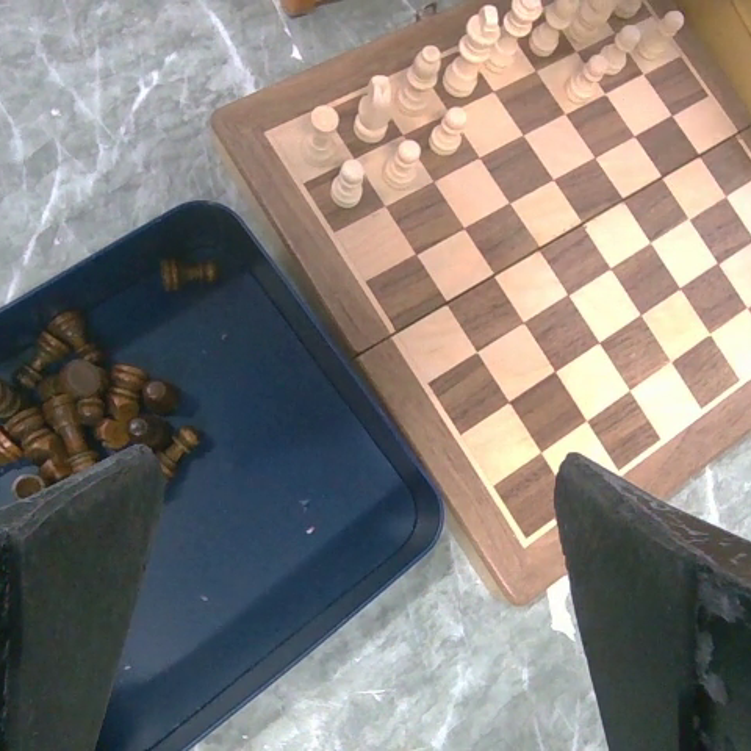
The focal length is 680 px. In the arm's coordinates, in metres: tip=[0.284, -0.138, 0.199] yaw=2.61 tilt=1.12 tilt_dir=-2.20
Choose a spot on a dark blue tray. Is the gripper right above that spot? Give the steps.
Dark blue tray: pixel (304, 515)
Where the gripper would land: (293, 500)
Gap right in the picture ≈ 0.005 m
Gap up in the picture ≈ -0.007 m
Picture right, in the arm's axes = (cos(yaw), sin(yaw)) = (cos(2.61), sin(2.61)) = (-0.862, 0.507)
Picture up, in the arm's axes = (-sin(yaw), cos(yaw)) = (-0.507, -0.862)
Move = gap right × picture right + gap up × picture up = 0.005 × (-0.862, 0.507) + (-0.007) × (-0.507, -0.862) = (-0.001, 0.009) m
New position = tip + move = (0.284, -0.138) + (-0.001, 0.009) = (0.283, -0.129) m
Length of the move = √((-0.001)² + 0.009²) = 0.009 m
Lined up (within 0.02 m)? 0.009 < 0.02, so yes
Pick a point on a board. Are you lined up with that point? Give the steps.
Board: pixel (593, 296)
Where the gripper would land: (293, 500)
Gap right in the picture ≈ 0.153 m
Gap up in the picture ≈ 0.109 m
Picture right, in the arm's axes = (cos(yaw), sin(yaw)) = (cos(2.61), sin(2.61)) = (-0.862, 0.507)
Picture up, in the arm's axes = (-sin(yaw), cos(yaw)) = (-0.507, -0.862)
Move = gap right × picture right + gap up × picture up = 0.153 × (-0.862, 0.507) + 0.109 × (-0.507, -0.862) = (-0.187, -0.016) m
New position = tip + move = (0.284, -0.138) + (-0.187, -0.016) = (0.097, -0.154) m
Length of the move = √((-0.187)² + (-0.016)²) = 0.188 m
Lined up (within 0.02 m)? 0.188 ≥ 0.02, so no
